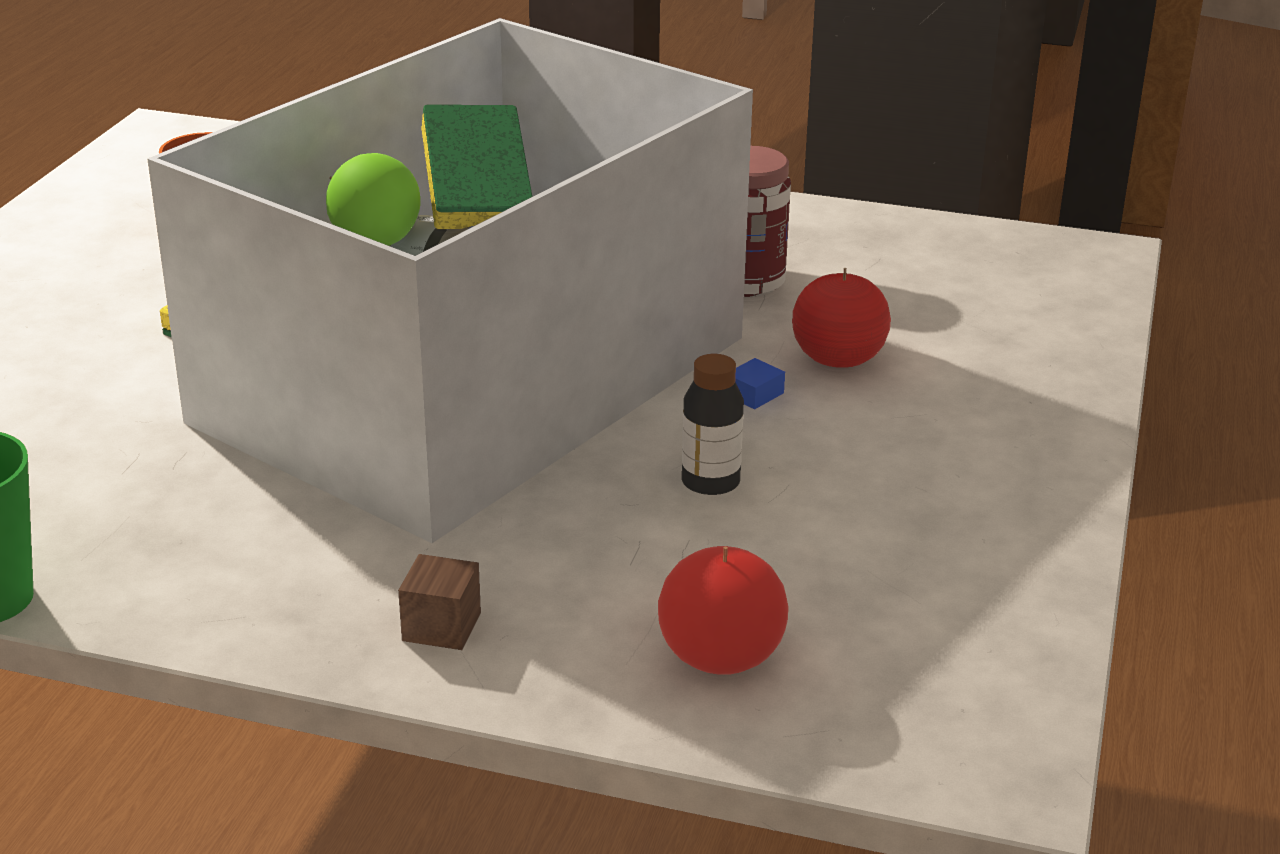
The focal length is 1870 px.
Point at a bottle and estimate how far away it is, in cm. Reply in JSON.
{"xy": [712, 427], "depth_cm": 133.7}
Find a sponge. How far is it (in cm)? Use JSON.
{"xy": [473, 162], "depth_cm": 142.3}
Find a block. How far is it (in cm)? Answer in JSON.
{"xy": [439, 601], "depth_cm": 119.3}
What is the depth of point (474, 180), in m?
1.411
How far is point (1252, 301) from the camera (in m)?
3.282
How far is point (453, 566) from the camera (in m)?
1.218
